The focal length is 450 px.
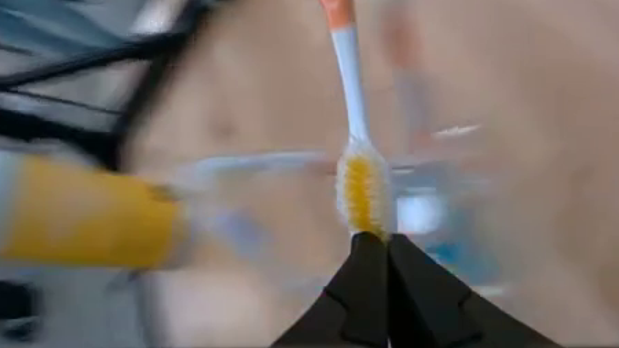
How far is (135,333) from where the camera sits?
1.869ft

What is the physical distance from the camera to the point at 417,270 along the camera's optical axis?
0.083 m

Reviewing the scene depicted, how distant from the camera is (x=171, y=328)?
0.521 meters

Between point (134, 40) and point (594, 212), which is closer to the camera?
point (594, 212)

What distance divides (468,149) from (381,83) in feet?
0.340

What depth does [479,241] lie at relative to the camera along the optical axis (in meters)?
0.285

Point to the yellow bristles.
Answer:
(365, 198)

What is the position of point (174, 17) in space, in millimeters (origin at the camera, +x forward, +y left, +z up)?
(640, 187, 218)

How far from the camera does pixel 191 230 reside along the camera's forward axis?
53.2 cm

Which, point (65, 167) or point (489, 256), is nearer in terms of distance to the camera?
point (489, 256)

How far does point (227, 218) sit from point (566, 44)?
35.5cm

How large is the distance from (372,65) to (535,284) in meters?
0.222

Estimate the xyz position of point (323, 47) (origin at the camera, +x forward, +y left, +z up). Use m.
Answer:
(0.437, -0.015, 0.123)

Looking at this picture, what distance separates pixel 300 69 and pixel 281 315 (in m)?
0.238

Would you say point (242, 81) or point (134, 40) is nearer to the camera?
point (242, 81)

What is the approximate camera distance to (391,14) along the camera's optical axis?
0.383m

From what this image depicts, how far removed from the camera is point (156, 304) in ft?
1.820

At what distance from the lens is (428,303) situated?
0.231 feet
